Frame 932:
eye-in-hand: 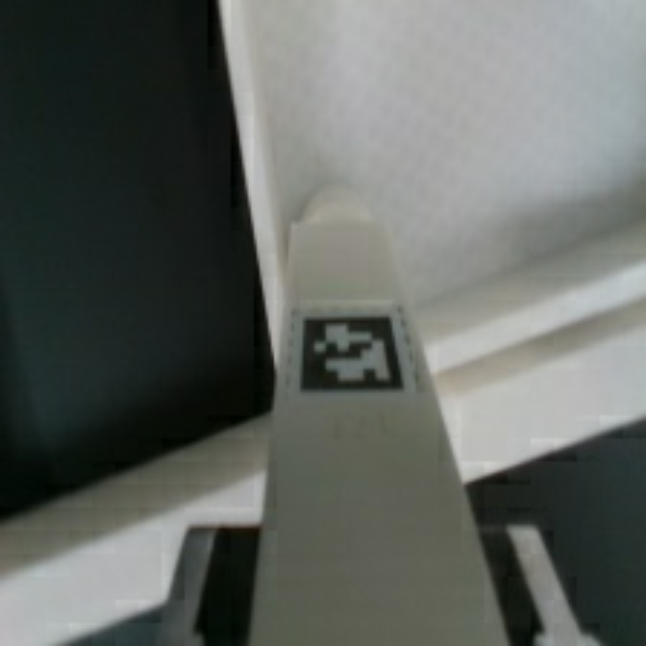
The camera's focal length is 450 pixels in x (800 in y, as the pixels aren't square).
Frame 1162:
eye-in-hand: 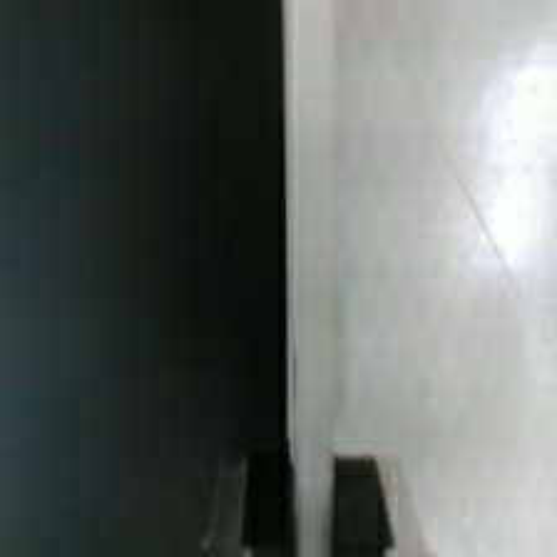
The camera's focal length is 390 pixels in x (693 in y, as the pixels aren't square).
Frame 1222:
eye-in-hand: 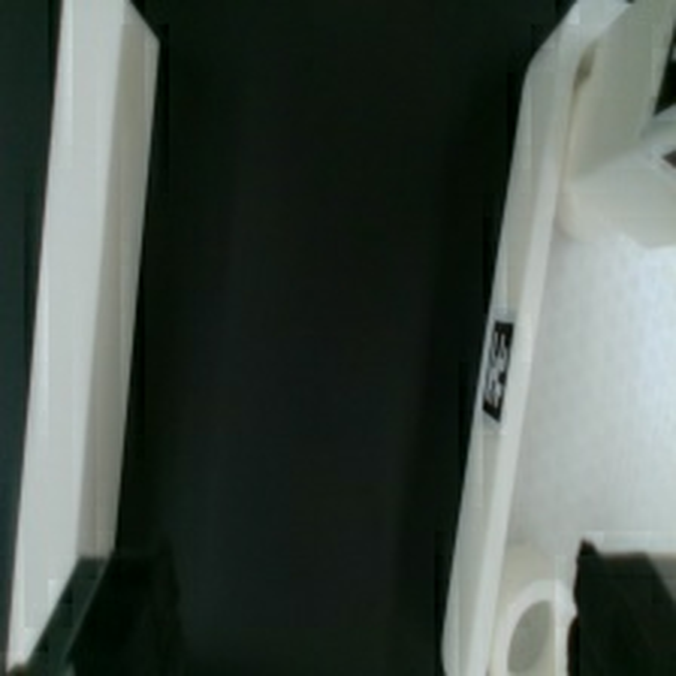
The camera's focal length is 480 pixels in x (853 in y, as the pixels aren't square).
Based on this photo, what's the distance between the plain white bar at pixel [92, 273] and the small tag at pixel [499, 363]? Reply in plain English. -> The distance separating the plain white bar at pixel [92, 273] and the small tag at pixel [499, 363] is roughly 14.2 cm.
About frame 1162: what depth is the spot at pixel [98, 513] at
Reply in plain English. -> From the lens, the spot at pixel [98, 513] is about 12.0 cm away.
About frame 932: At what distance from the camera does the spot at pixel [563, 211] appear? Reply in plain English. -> The camera sees the spot at pixel [563, 211] at a depth of 18.1 cm.
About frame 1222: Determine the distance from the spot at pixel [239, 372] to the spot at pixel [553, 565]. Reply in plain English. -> Straight-line distance, the spot at pixel [239, 372] to the spot at pixel [553, 565]: 12.6 cm.
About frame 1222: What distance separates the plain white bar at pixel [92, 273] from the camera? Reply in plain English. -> The plain white bar at pixel [92, 273] appears at a camera distance of 16.0 cm.
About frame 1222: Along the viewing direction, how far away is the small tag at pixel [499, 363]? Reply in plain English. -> The small tag at pixel [499, 363] appears at a camera distance of 17.1 cm.
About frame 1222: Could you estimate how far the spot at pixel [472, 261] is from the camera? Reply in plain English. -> Seen from the camera, the spot at pixel [472, 261] lies at a depth of 18.8 cm.
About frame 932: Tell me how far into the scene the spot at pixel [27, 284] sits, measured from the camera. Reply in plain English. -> The spot at pixel [27, 284] is at a depth of 18.2 cm.
